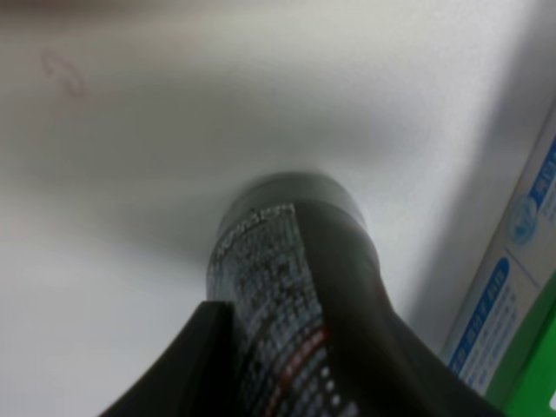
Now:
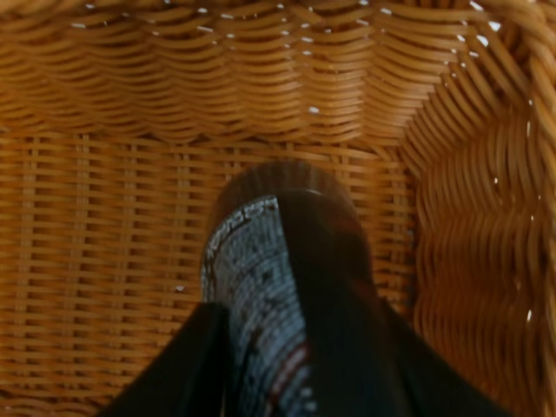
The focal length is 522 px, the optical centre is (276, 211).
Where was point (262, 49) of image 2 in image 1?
out of view
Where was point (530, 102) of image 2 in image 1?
out of view
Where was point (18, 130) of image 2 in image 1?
out of view
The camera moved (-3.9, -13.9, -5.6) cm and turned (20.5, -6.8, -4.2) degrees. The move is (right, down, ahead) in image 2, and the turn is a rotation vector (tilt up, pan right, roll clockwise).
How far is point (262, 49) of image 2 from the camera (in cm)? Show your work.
In image 1: out of view, so can't triangulate
Depth ≈ 15.9 cm
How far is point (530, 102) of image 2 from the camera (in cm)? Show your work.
In image 1: out of view, so can't triangulate
Depth ≈ 13.2 cm
